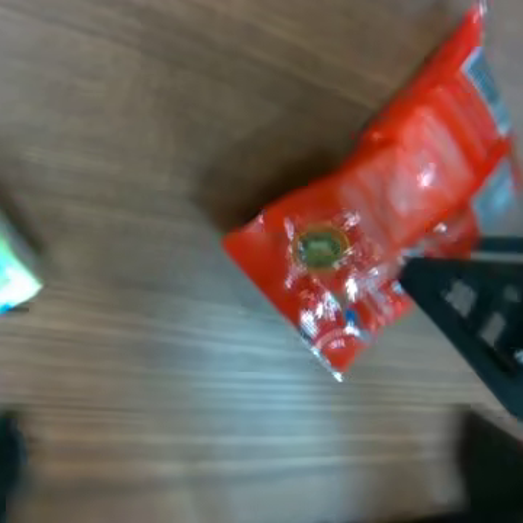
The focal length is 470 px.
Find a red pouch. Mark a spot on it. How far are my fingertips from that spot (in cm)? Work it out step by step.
Where the fingertips would meet: pixel (234, 429), depth: about 9.5 cm
Red pouch: pixel (427, 182), depth: about 22.1 cm
Ahead = object depth - fingertip depth = 22.1 - 9.5 = 12.6 cm
Right of the fingertips: about 9.0 cm
Down from the fingertips: about -7.2 cm
Total distance = sqrt(ahead^2 + right^2 + down^2) = sqrt(12.6^2 + 9.0^2 + (-7.2)^2) = 17.1 cm
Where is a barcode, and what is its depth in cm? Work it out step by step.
Location: (478, 73)
Opposite edges: (471, 56), (503, 134)
Size in pixels = sqrt((503 - 471)^2 + (134 - 56)^2) = 84 px
Real size: about 4.2 cm
Distance from the camera = focal length * real size / size in pixels = 470 * 4.2 / 84 = 23.5 cm
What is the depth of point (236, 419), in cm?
30.7
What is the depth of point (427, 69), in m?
0.23
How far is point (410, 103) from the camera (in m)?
0.21
